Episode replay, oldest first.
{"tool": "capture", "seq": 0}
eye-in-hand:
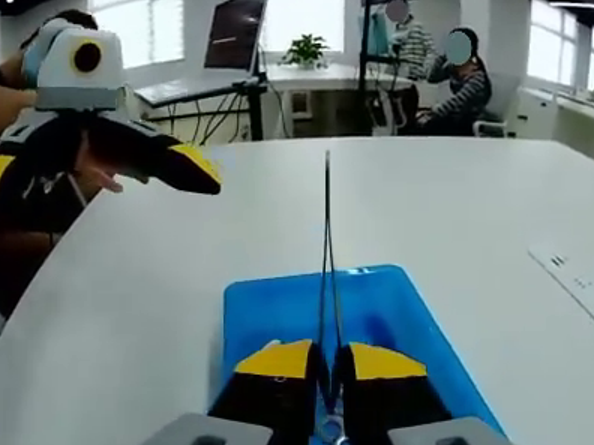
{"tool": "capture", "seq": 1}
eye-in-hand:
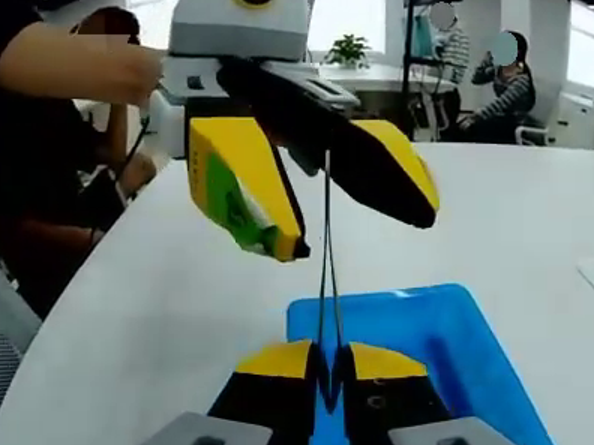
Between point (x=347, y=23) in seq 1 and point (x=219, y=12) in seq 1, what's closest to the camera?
point (x=219, y=12) in seq 1
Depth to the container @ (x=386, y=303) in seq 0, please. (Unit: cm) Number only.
22.1
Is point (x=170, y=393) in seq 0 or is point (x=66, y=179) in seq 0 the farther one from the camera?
point (x=66, y=179) in seq 0
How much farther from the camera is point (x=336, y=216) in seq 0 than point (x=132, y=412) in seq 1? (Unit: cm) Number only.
21.1
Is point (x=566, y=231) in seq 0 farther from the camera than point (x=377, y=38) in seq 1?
No.
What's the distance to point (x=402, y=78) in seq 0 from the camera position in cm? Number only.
195.4
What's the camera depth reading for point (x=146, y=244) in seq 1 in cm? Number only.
35.2
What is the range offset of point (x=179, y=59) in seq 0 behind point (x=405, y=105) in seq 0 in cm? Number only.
159.5
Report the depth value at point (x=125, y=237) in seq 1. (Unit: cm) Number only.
36.8
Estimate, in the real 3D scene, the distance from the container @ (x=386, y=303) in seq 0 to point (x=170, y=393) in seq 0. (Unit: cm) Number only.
16.9
